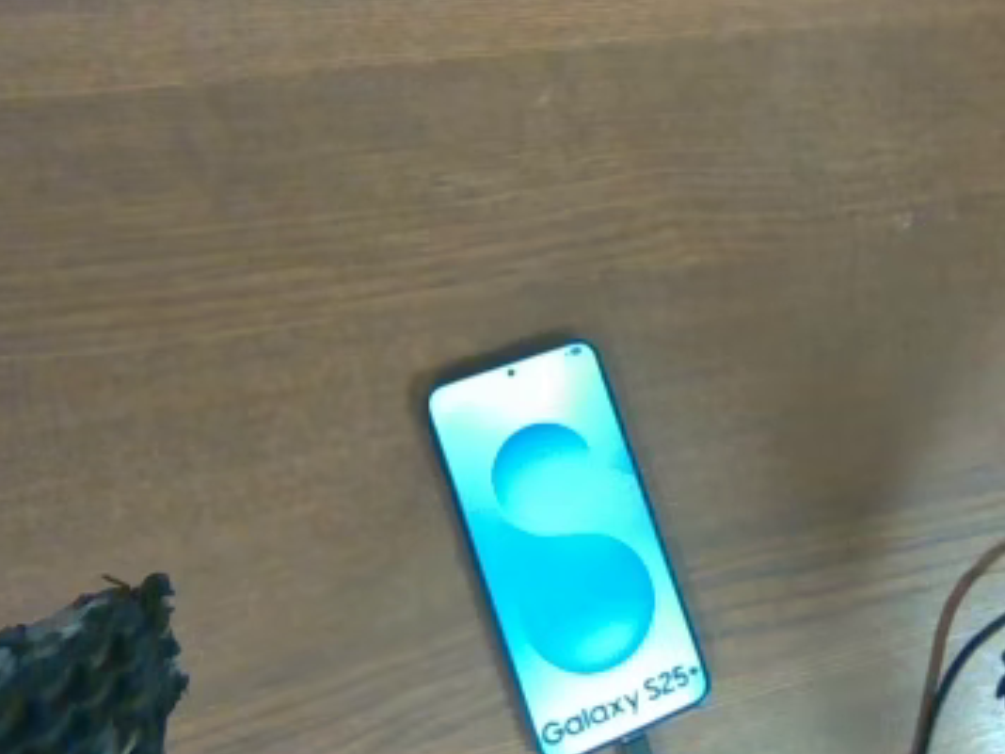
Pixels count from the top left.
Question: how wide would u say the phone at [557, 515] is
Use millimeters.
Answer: Best guess: 72 millimeters.

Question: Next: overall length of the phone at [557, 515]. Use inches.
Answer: Roughly 6.2 inches at its longest.

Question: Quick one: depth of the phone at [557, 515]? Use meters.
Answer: Looks like 0.372 meters.

